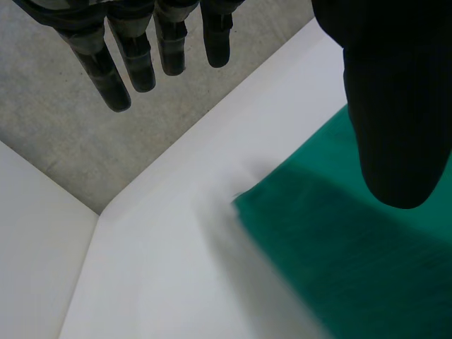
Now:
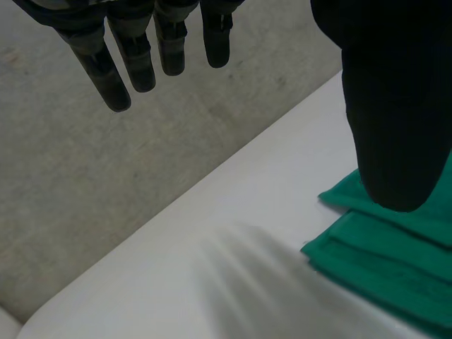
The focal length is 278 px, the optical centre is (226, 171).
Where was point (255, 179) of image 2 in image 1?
[318, 56]
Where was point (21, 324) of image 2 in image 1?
[98, 214]
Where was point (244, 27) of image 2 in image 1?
out of view
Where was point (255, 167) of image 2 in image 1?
[316, 46]
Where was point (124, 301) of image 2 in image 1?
[193, 181]
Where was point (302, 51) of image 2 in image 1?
out of view
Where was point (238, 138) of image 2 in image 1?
[291, 21]
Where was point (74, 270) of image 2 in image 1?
[135, 168]
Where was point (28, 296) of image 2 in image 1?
[99, 191]
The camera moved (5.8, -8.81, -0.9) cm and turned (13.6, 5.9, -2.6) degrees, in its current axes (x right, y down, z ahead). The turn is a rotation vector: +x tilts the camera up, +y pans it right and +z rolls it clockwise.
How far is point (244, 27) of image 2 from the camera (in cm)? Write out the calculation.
In image 1: out of view, so can't triangulate
Estimated depth ≈ 64.9 cm
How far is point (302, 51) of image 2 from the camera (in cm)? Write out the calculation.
In image 1: out of view, so can't triangulate
Estimated depth ≈ 70.9 cm
